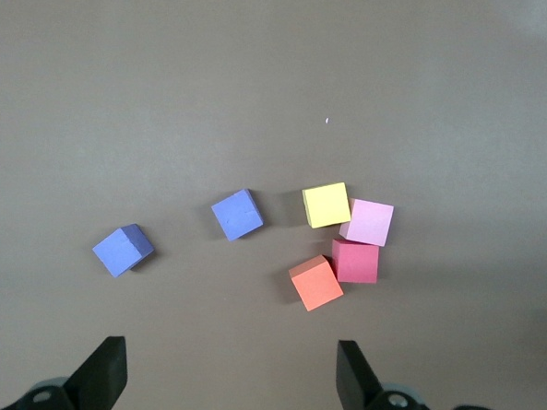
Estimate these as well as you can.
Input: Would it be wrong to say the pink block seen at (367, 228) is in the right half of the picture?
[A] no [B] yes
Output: A
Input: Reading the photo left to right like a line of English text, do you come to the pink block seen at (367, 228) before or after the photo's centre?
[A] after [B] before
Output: A
